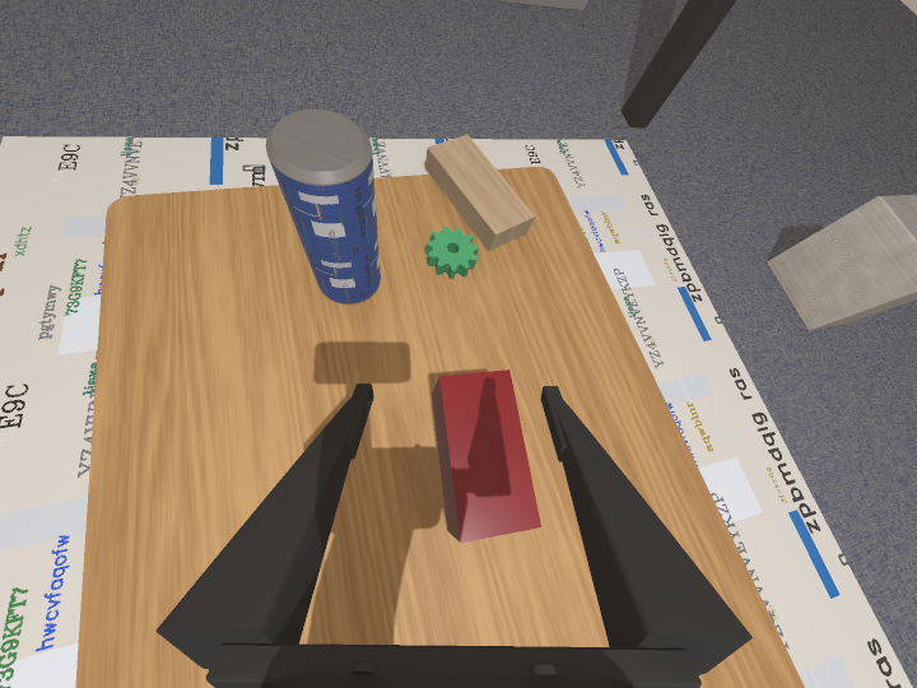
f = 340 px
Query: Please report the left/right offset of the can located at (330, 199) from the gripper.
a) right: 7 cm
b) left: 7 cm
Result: b
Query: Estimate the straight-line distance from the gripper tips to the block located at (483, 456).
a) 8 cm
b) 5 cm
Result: a
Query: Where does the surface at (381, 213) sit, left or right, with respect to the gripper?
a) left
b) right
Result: a
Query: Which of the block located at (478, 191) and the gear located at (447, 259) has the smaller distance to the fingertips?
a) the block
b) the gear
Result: b
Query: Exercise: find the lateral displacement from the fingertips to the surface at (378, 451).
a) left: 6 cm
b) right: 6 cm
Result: a
